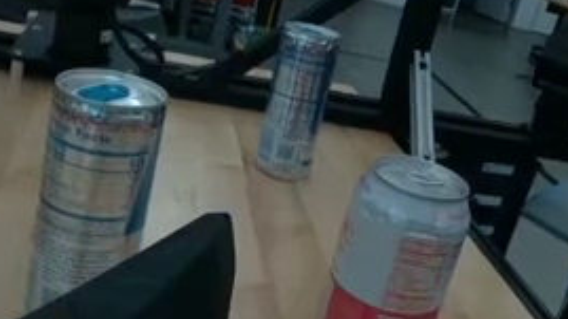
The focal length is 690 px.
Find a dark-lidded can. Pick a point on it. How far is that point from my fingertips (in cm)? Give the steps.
Where the fingertips would meet: at (443, 255), depth ≈ 11.0 cm
Dark-lidded can: at (106, 125), depth ≈ 31.5 cm
Forward = object depth − fingertip depth = 31.5 − 11.0 = 20.5 cm
Right of the fingertips ≈ -13.7 cm
Down from the fingertips ≈ -2.4 cm
Distance = √(forward² + right² + down²) = √(20.5² + (-13.7)² + (-2.4)²) = 24.8 cm
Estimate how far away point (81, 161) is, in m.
0.32
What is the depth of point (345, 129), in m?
0.82
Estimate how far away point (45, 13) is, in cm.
78.7
